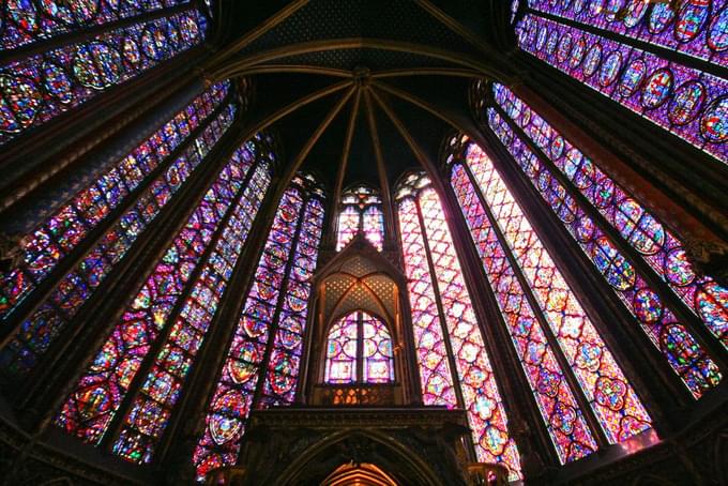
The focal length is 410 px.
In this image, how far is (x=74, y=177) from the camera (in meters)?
5.33

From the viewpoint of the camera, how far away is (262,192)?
39.9 feet

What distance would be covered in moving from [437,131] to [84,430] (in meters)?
12.1

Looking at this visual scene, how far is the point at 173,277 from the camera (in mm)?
7969

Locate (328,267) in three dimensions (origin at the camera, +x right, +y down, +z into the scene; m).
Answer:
(-0.73, 0.49, 8.32)

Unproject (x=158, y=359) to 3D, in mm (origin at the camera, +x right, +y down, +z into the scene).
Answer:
(-3574, 2025, 7113)

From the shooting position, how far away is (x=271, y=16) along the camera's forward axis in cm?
1004

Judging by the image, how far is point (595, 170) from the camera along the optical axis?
725cm

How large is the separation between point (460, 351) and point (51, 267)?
764cm

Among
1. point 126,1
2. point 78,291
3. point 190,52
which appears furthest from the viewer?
point 190,52

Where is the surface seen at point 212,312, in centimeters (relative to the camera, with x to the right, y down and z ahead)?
(-319, 145, 859)

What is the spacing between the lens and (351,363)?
833cm

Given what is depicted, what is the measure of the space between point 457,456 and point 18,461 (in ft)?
17.2

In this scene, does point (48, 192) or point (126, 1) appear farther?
point (126, 1)

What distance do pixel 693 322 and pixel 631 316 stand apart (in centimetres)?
90

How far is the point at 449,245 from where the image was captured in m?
11.5

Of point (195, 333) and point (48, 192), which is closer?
point (48, 192)

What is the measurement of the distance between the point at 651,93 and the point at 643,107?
0.20 meters

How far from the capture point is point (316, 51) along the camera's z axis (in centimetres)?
1138

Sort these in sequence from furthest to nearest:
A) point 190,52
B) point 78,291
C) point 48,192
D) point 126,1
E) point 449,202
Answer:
point 449,202
point 190,52
point 126,1
point 78,291
point 48,192

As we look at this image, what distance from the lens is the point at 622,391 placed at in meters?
5.94

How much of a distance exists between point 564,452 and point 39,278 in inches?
317
